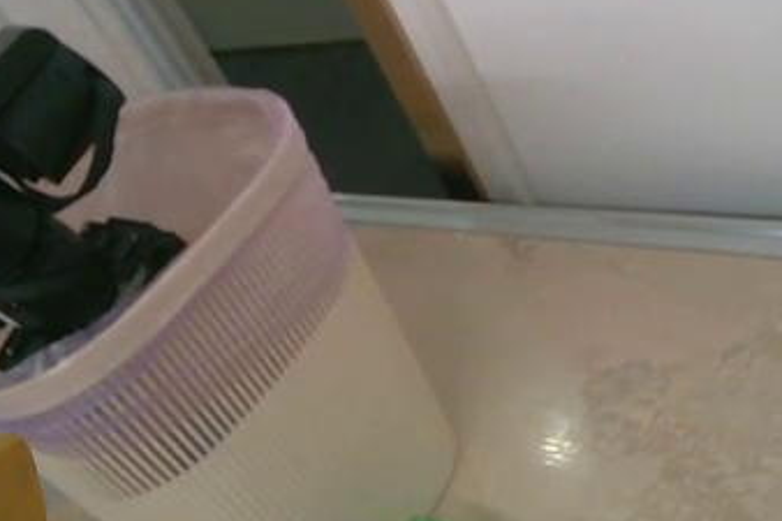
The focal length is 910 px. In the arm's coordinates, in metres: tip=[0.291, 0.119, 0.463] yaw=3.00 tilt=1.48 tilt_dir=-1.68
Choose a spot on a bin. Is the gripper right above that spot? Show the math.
Bin: at (209, 390)
Going straight down, the gripper lands: below the image
Error right in the image ≈ -0.234 m
Error up in the image ≈ 0.281 m
Image right, in the arm's axes = (cos(yaw), sin(yaw)) = (cos(3.00), sin(3.00)) = (-0.990, 0.141)
Image up, in the arm's axes = (-sin(yaw), cos(yaw)) = (-0.141, -0.990)
Move = error right × image right + error up × image up = -0.234 × (-0.990, 0.141) + 0.281 × (-0.141, -0.990) = (0.192, -0.311) m
New position = tip + move = (0.291, 0.119) + (0.192, -0.311) = (0.483, -0.192) m
Length of the move = √(0.192² + (-0.311)²) = 0.365 m
Lined up (within 0.02 m)? 0.365 ≥ 0.02, so no
